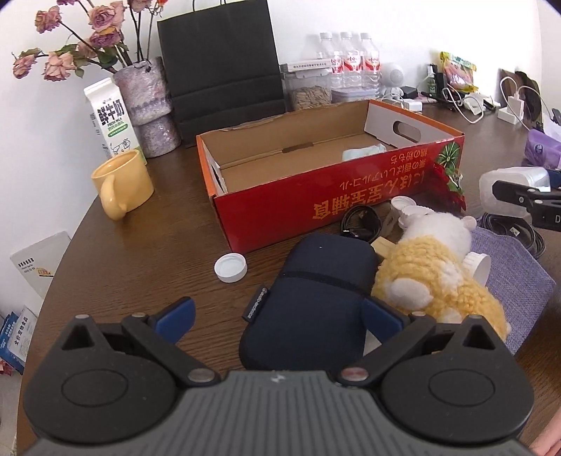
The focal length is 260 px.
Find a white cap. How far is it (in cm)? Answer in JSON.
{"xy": [230, 268], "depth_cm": 23.5}
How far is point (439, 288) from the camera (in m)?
0.12
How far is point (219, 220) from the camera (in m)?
0.23
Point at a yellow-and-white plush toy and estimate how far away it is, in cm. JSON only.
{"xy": [423, 276], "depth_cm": 12.6}
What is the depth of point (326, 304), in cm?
15.2
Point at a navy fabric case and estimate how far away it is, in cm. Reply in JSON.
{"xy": [308, 325], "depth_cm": 14.1}
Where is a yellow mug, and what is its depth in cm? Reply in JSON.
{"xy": [121, 181], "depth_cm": 34.2}
